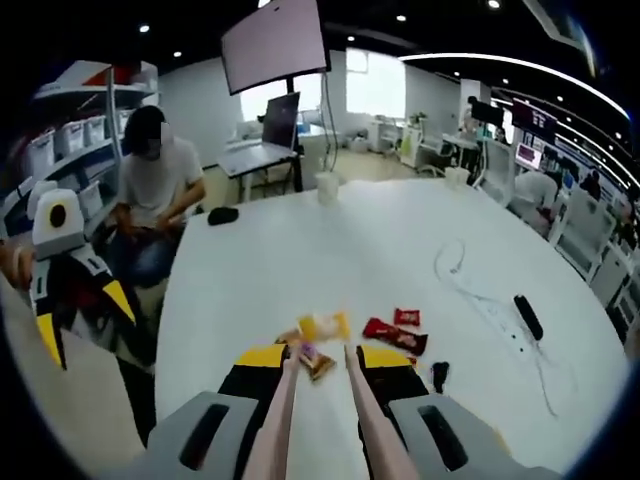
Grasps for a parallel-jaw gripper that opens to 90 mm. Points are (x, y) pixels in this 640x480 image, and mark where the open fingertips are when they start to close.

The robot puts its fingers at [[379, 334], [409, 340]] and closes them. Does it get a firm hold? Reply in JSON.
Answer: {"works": false, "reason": "too_narrow"}

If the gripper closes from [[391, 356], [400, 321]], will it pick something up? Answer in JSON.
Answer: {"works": false, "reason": "blocked"}

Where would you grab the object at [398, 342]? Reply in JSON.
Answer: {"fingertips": [[389, 350], [399, 325]]}

